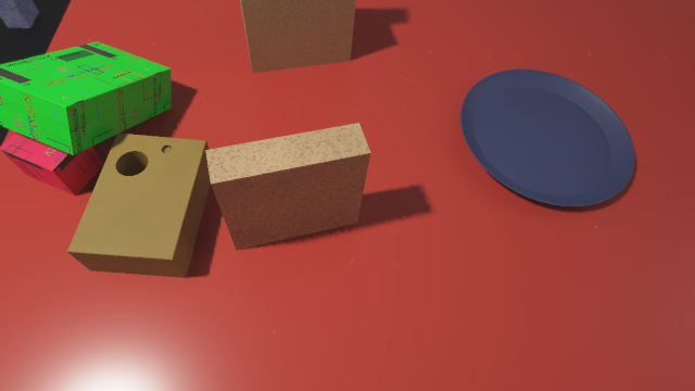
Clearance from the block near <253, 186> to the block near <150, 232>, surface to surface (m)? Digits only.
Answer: 0.023
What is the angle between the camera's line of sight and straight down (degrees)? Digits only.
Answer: 31
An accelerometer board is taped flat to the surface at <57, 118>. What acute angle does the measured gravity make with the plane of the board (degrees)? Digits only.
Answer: 26
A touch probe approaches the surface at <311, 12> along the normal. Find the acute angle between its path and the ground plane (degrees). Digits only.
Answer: 0
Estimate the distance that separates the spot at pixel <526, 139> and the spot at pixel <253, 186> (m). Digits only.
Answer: 0.263
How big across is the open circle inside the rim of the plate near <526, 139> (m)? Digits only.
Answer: 0.154
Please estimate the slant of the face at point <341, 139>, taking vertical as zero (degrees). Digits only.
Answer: 90
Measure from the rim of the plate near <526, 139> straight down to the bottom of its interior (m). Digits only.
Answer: 0.009
